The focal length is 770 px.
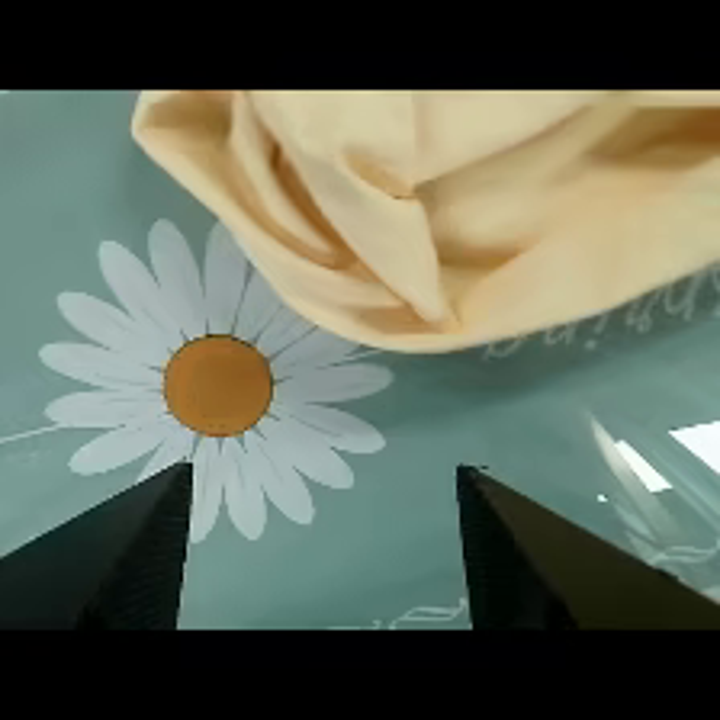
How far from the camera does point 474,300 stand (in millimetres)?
261

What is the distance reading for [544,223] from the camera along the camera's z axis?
26.2cm

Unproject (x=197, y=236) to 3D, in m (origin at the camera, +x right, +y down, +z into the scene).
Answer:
(-0.046, -0.045, 0.257)

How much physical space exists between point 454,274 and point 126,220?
11.1 cm

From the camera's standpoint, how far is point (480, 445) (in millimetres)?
290

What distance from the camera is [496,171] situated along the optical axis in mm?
256

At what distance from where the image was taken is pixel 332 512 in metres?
0.294

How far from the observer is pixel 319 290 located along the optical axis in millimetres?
257

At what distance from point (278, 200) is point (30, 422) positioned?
0.118 meters

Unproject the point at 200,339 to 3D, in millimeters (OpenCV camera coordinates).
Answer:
(-47, -12, 268)

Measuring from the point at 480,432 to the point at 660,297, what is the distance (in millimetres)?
80

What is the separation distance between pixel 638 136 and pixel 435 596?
0.611ft

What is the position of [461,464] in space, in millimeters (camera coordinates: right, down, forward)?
(47, 35, 291)

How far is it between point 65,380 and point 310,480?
95 millimetres

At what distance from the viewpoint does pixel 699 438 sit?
297 mm

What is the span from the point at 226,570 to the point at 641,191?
20.4 cm

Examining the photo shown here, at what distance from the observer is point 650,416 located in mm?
292

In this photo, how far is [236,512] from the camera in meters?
0.291
